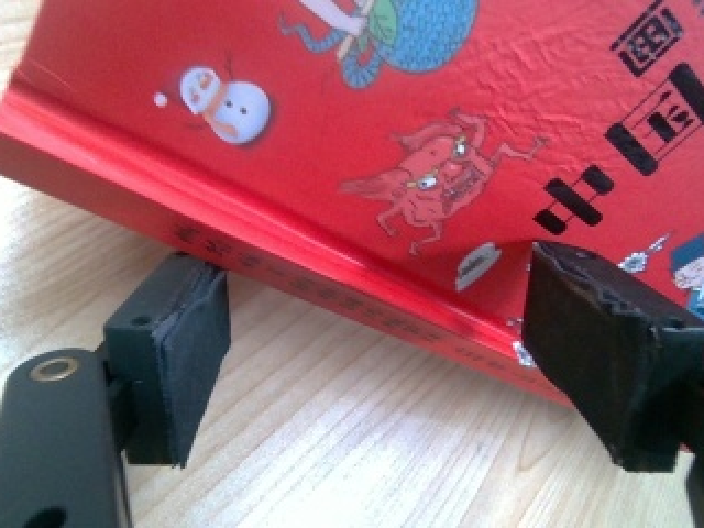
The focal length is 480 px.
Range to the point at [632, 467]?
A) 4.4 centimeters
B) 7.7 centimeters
B

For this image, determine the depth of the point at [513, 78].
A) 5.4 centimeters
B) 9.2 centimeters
B

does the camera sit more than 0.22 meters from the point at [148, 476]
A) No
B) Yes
A

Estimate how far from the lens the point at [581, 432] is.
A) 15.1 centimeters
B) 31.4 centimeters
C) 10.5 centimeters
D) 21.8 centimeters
D

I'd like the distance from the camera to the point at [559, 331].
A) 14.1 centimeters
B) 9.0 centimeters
B

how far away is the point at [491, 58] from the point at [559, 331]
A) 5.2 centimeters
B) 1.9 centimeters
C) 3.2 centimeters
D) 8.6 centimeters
A

